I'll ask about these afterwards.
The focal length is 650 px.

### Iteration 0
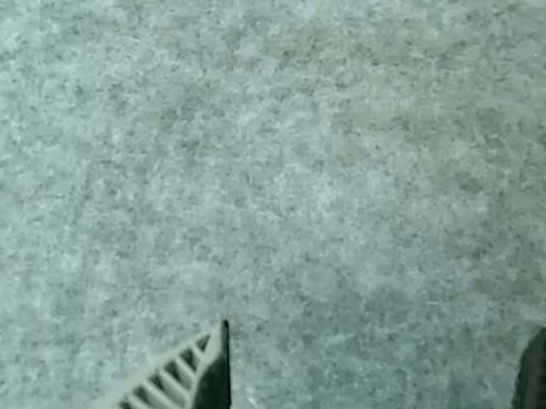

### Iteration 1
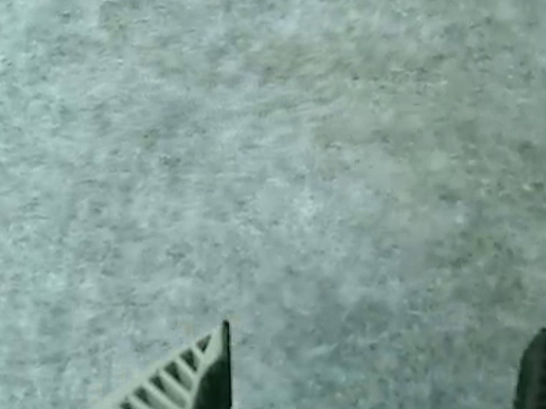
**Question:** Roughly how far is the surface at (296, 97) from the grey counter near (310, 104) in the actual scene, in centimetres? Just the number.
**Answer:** 0.4

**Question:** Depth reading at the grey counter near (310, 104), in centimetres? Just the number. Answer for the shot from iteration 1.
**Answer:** 15.2

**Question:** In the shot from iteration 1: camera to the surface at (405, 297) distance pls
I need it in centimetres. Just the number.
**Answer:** 14.0

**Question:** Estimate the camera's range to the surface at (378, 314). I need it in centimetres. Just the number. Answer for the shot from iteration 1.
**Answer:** 14.0

